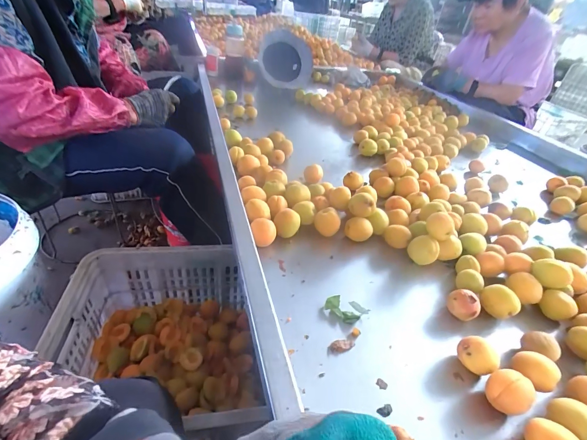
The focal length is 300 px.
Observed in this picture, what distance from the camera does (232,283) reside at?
724 millimetres

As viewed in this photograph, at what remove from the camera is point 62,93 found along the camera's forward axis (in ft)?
1.835

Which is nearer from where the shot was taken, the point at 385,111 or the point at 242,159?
the point at 242,159

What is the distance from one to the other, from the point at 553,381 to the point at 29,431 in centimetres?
47.6

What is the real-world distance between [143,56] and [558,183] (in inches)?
73.10

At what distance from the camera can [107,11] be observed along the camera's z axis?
1221 mm

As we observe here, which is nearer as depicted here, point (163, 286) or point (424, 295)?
point (424, 295)

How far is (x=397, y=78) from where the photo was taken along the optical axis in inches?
60.52

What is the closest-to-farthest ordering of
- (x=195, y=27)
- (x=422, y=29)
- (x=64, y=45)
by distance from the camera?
(x=64, y=45) < (x=422, y=29) < (x=195, y=27)

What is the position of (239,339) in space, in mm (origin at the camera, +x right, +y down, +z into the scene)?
(-127, 280, 697)

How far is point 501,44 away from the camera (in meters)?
1.258

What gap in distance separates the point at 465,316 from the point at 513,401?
0.368ft

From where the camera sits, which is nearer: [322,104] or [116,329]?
[116,329]

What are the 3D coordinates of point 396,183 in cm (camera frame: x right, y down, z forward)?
(22.4, -7.8, 65.5)

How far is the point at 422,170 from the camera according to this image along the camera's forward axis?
2.338ft

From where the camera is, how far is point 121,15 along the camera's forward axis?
126.8 cm

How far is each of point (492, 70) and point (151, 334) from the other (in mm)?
1555

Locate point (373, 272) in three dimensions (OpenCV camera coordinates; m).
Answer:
(0.134, 0.089, 0.507)

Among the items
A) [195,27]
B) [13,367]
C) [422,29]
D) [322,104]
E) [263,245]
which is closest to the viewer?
[13,367]

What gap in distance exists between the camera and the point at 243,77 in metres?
1.266

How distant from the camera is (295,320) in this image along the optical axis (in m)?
0.389

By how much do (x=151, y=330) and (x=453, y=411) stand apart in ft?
1.897

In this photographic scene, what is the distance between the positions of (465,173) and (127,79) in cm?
95.3
